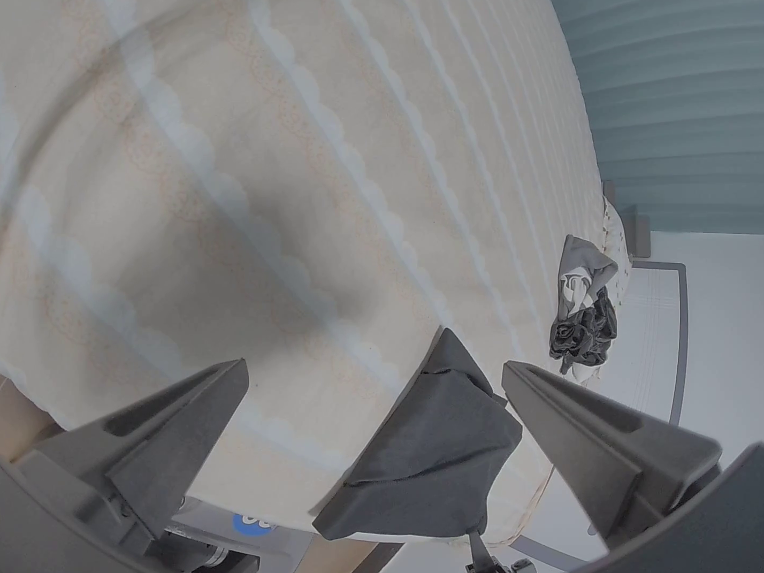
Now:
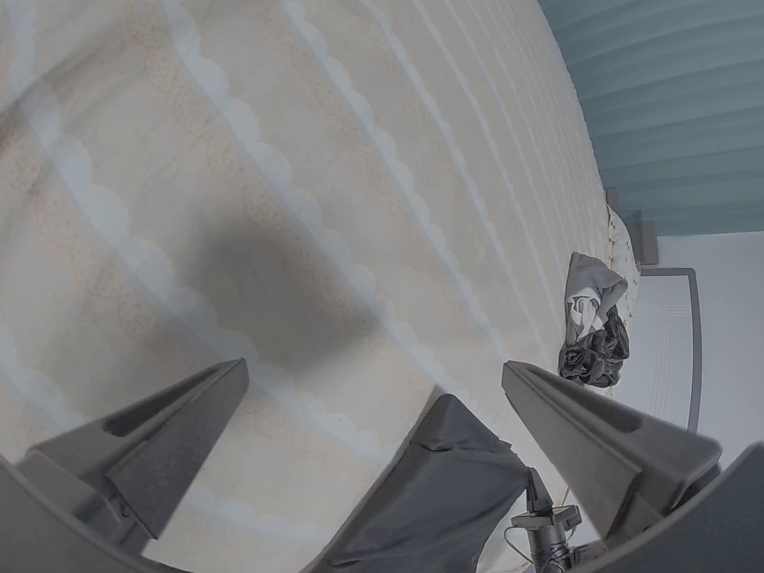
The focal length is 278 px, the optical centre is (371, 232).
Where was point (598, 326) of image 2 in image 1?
[589, 304]
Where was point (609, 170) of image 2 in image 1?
[607, 163]
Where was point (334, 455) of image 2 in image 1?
[363, 382]
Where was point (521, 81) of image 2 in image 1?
[528, 70]
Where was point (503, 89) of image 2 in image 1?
[511, 77]
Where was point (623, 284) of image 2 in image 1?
[613, 267]
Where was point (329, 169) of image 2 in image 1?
[371, 131]
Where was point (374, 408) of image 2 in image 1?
[397, 342]
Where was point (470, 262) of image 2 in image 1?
[477, 226]
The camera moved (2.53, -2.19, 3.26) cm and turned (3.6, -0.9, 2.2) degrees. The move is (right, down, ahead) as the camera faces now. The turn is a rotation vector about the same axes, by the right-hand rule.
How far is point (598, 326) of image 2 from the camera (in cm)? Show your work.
In image 1: (589, 304)
Lens distortion: too large to triangulate
Estimated depth ≈ 44.3 cm
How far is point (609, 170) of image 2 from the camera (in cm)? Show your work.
In image 1: (607, 163)
Lens distortion: too large to triangulate
Estimated depth ≈ 122.0 cm
